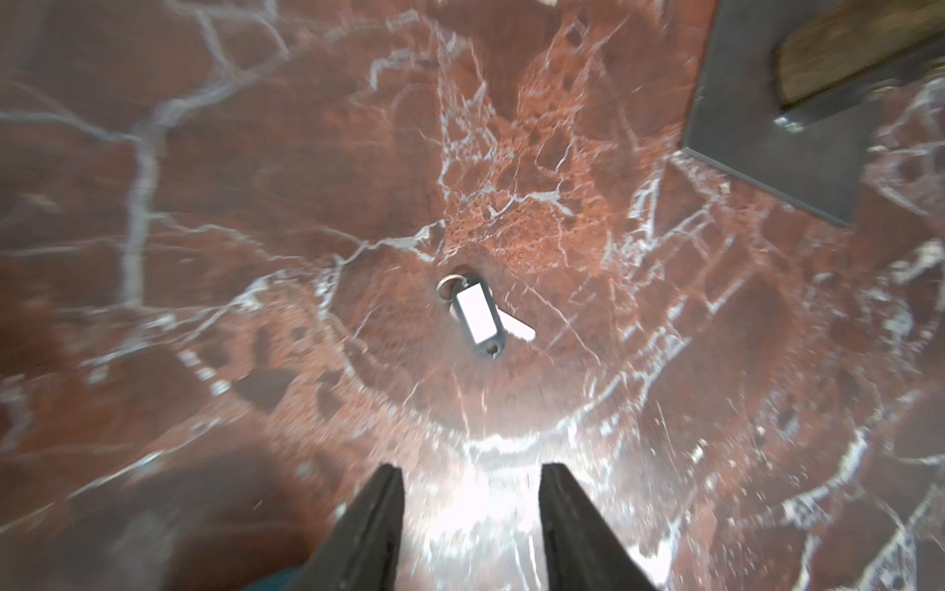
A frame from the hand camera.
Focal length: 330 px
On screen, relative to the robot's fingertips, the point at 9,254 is higher.
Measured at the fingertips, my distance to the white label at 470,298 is 103 millimetres.
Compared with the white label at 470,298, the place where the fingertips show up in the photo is lower.
